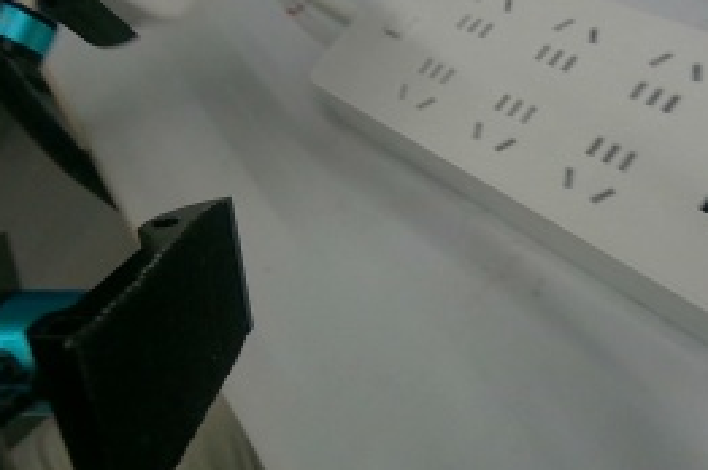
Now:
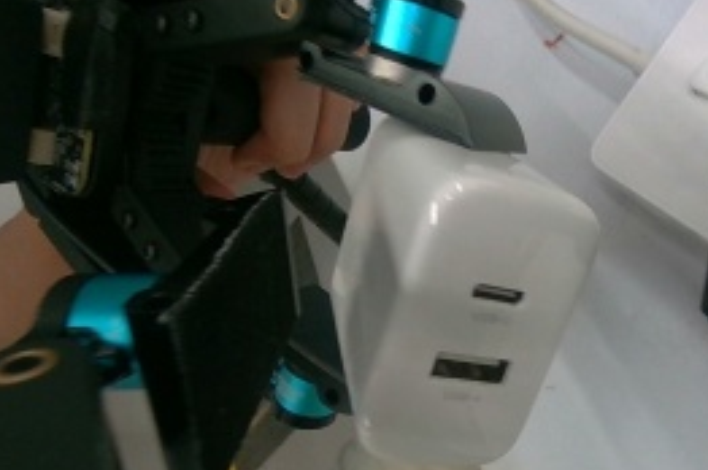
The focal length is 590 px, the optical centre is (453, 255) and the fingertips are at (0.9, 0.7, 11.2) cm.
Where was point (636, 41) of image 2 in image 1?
[353, 2]
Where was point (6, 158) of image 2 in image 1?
out of view
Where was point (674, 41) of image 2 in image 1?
[376, 0]
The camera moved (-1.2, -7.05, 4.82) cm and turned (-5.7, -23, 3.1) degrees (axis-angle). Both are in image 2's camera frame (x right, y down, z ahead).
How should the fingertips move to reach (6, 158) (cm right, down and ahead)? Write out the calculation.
In image 1: out of view, so can't triangulate
Depth by eye ≈ 13.9 cm
Right of the camera = (x - centre x) * depth / focal length = (6 - 453) * 13.9 / 590 = -10.5 cm
Down from the camera = (y - centre y) * depth / focal length = (158 - 255) * 13.9 / 590 = -2.3 cm
Offset = (right, down, depth) - fingertips = (-10.5, -2.3, 13.9) - (0.9, 0.7, 11.2) = (-11.4, -3.0, 2.7) cm
Would the fingertips close on that exact spot? no
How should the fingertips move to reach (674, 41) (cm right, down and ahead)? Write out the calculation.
In image 1: (376, 0)
Lens distortion: small
Without the rotation = (376, 0) rotated by (5.7, 23, -3.1) degrees = (603, -83)
Disparity in y = -83 - 41 = -124 px
Pixels from centre = -83 - 255 = -338 px
Depth = (focal length * move down - pixels from centre * move ahead) / disparity = (590 * (-7.05) - (-338) * 4.82) / (-124) = (-4159.5 - (-1629.16)) / (-124) = -2530.34 / (-124) = 20.4 cm
Right of the camera = (x - centre x) * depth / focal length = (674 - 453) * 20.4 / 590 = 7.6 cm
Down from the camera = (y - centre y) * depth / focal length = (41 - 255) * 20.4 / 590 = -7.4 cm
Offset = (right, down, depth) - fingertips = (7.6, -7.4, 20.4) - (0.9, 0.7, 11.2) = (6.7, -8.1, 9.2) cm
Would the fingertips close on that exact spot? no
